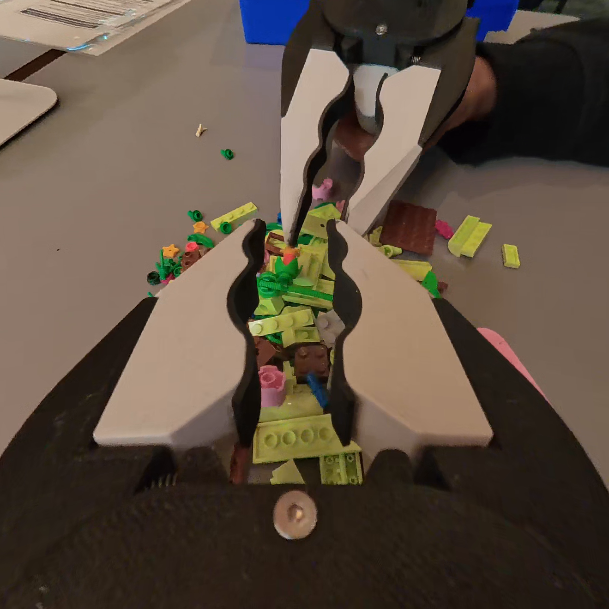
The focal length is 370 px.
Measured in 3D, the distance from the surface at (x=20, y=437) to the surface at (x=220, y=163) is 0.248 metres.
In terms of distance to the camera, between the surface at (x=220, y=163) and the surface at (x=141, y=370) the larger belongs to the surface at (x=220, y=163).
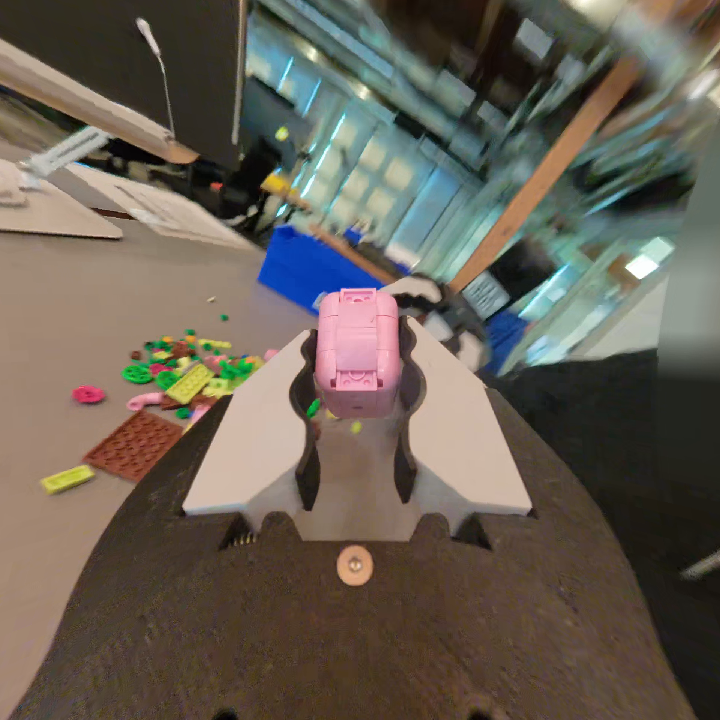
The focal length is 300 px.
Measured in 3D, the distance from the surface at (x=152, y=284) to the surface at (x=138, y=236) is 0.144 metres.
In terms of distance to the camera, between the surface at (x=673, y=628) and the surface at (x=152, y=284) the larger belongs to the surface at (x=152, y=284).
